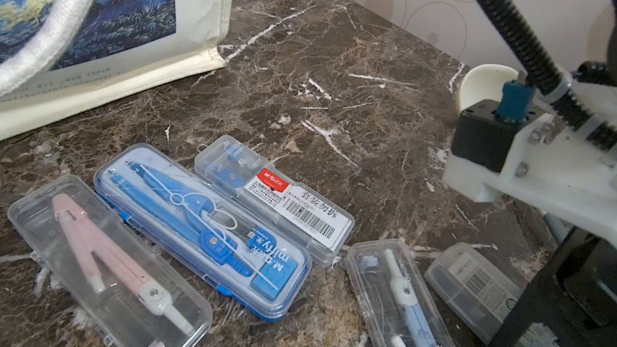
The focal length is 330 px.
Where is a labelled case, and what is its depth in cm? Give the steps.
Pixel: (242, 255)
Edges: (105, 166), (297, 292)
Size in pixels = sqrt((297 - 105)^2 + (292 - 166)^2) = 230 px
Physical size: about 15.6 cm
Distance = focal length * physical size / size in pixels = 330 * 15.6 / 230 = 22.4 cm
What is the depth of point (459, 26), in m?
0.523
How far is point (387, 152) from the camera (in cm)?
32.3
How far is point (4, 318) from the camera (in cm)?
18.0
